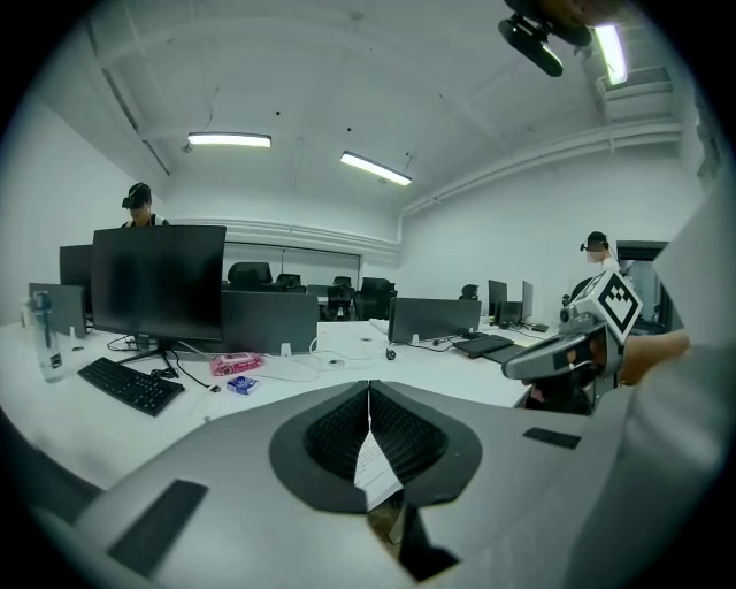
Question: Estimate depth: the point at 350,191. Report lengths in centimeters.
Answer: 334 cm.

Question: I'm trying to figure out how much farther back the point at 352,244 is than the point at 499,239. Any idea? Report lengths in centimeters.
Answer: 140 cm.

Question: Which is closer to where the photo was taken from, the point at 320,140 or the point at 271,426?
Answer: The point at 271,426.

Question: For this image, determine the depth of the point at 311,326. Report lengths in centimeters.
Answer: 68 cm.

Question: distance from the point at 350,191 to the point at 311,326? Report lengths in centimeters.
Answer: 352 cm.

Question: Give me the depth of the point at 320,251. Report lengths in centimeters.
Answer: 375 cm.

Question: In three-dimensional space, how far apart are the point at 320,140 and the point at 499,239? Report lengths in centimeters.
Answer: 318 cm.

